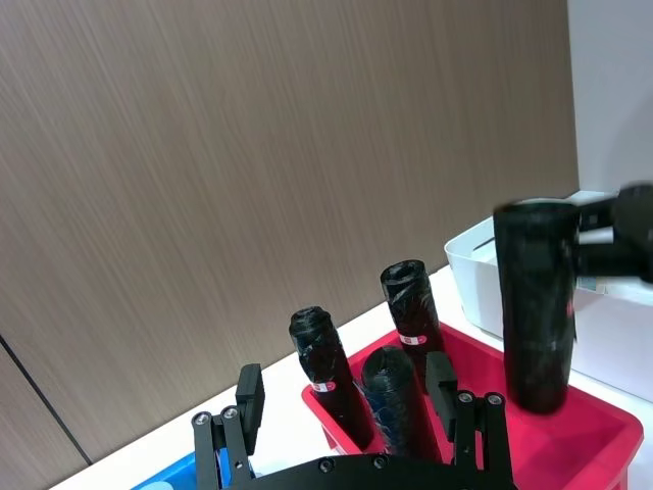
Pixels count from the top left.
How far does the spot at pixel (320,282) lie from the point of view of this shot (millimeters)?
It's about 617 millimeters away.
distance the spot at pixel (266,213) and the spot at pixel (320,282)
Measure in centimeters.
The distance is about 13.8 centimeters.
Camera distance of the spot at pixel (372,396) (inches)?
I'd estimate 10.5 inches.
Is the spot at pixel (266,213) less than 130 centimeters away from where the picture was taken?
yes
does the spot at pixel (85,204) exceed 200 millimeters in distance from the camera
yes
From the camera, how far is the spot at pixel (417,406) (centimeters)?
Around 27.7 centimeters.
